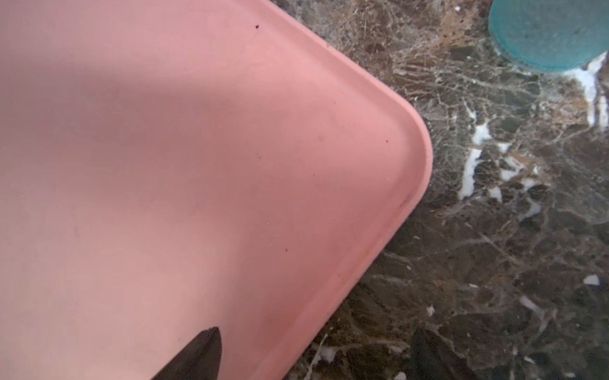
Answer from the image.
Any idea how far pixel [222, 45] is from pixel [530, 162] (centimeters)? Just the number. Answer: 18.1
From the camera's point of view, is the salmon-pink tray at [160, 149] more than 30 centimetres away? (Y/N) Answer: N
What's farther from the viewpoint: pixel [93, 88] or pixel [530, 162]? Answer: pixel [93, 88]
From this vantage point, how far off is pixel [222, 45] (centimeters)? Just the number. Answer: 15.6
Less than 5 centimetres between the lens and pixel [405, 123]? (Y/N) Answer: N
Distance of pixel [557, 273] from the lens (centimeters)? Just the number. Answer: 10.2
Tell me how far into the scene pixel [560, 322] sits, measured from the camera. Measure in centimeters. Just the number. Answer: 9.8
Measure how far the salmon-pink tray at [160, 149] and pixel [93, 88] are from each other. Measure in centimeters. Just the number. Answer: 6.6
